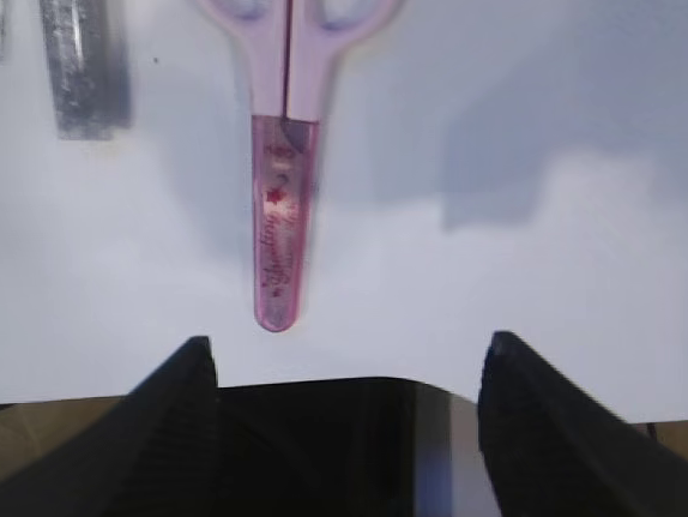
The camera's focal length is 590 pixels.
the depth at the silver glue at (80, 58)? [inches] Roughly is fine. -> 6 in.
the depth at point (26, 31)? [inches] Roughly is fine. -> 6 in.
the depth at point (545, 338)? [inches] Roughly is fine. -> 7 in.
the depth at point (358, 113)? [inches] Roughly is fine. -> 6 in.
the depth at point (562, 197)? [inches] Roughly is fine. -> 7 in.
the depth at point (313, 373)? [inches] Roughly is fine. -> 8 in.
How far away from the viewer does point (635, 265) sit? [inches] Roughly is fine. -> 7 in, roughly.
